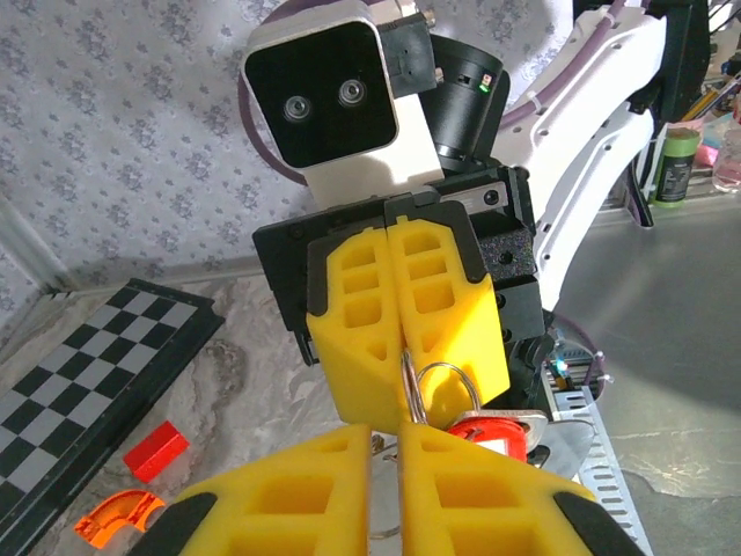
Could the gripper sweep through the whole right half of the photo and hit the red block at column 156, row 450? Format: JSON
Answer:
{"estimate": "no"}
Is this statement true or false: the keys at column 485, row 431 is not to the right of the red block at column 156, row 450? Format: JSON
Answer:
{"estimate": "false"}
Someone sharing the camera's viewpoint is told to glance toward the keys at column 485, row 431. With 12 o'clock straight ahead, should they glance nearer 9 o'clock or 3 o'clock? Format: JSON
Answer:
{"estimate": "3 o'clock"}
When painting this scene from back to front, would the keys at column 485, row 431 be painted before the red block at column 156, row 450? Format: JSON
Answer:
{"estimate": "no"}
